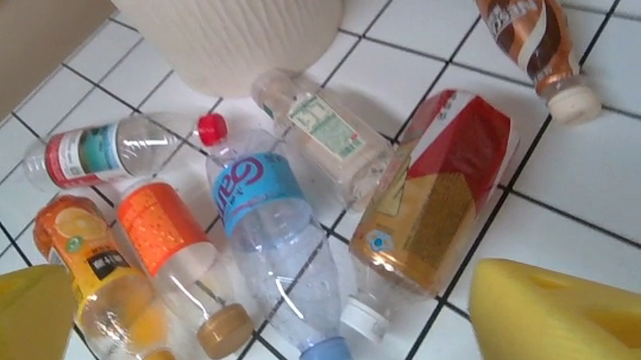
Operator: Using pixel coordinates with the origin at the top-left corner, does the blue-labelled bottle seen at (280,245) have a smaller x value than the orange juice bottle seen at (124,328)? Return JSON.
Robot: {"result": "no"}
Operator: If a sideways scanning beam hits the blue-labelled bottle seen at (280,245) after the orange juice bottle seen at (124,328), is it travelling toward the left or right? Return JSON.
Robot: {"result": "right"}
